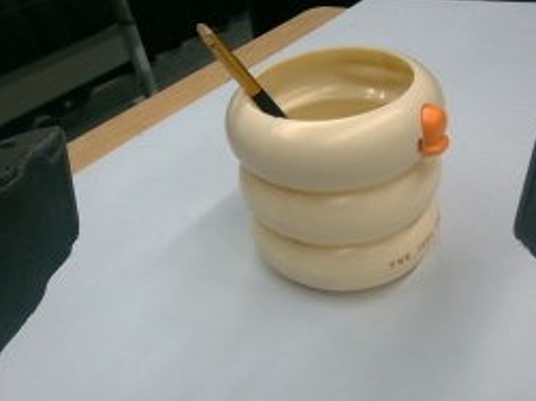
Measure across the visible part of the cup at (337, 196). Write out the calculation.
Real size ≈ 12.7 cm
Opposite edges: (337, 47), (337, 289)
Size in the image = 289 - 47 = 242 px
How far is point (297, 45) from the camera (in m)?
0.543
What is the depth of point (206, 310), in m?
0.245
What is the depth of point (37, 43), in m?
1.749
